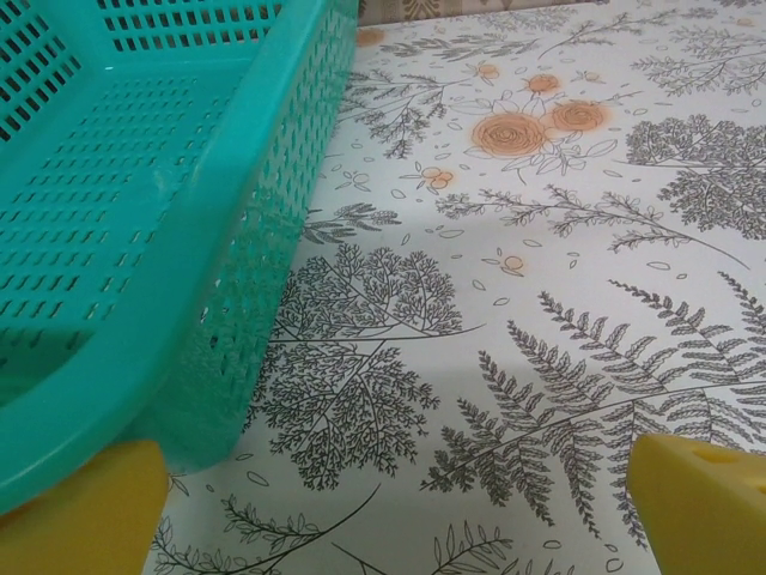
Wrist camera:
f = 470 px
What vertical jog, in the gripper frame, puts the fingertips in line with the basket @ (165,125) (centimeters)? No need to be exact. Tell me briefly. Move 4cm up.
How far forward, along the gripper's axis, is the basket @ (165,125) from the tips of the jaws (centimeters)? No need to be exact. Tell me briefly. 24cm or so.
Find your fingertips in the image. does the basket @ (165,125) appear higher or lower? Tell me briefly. In the image, the basket @ (165,125) appears higher than the fingertips.
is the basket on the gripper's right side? No
